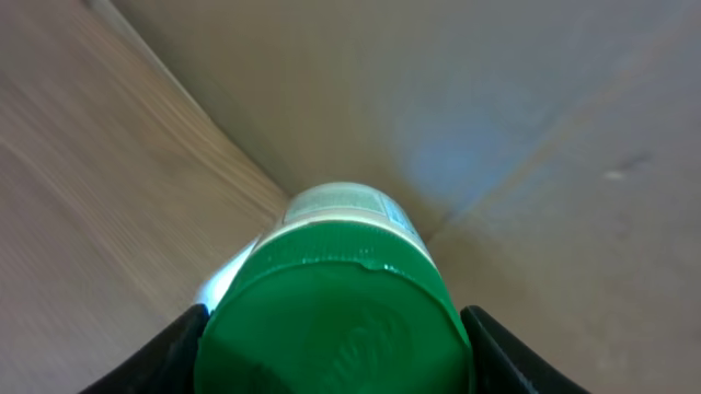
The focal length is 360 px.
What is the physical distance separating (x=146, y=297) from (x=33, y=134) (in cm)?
20.6

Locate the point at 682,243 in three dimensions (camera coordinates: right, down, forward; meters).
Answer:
(0.181, 0.026, 0.190)

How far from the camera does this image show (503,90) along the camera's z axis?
0.209 metres

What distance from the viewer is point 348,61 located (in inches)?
10.70

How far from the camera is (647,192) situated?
7.41 inches

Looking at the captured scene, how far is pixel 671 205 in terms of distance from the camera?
0.605ft

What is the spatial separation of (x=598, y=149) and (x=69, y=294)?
0.369m

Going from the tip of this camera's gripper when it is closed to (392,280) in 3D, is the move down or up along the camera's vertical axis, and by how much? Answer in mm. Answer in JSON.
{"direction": "up", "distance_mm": 18}

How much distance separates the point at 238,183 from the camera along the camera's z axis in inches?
14.92

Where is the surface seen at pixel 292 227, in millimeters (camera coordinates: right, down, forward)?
(-14, 8, 90)

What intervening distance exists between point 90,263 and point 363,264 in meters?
0.302

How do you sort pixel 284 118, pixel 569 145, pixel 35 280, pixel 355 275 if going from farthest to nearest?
1. pixel 284 118
2. pixel 35 280
3. pixel 569 145
4. pixel 355 275

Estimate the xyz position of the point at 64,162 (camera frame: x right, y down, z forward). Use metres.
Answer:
(-0.266, -0.031, 0.330)

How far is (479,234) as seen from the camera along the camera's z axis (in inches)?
10.62

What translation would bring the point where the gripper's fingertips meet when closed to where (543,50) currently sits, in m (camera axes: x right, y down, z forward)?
(0.105, -0.112, 0.093)

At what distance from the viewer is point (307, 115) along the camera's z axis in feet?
1.084

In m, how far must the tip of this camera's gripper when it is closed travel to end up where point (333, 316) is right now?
0.025

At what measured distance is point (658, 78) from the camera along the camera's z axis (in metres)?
0.164

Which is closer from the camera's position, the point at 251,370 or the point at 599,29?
the point at 251,370

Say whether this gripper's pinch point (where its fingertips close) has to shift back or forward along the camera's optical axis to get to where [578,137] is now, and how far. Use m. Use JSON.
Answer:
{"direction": "forward", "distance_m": 0.101}

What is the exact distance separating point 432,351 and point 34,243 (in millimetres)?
337

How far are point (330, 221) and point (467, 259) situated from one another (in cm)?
22.7

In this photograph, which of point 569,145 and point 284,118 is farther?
point 284,118

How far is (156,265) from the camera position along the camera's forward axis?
29.9cm

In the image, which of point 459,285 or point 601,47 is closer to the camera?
point 601,47

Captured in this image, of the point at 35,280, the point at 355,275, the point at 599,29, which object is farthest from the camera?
the point at 35,280

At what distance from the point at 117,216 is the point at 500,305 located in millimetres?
338
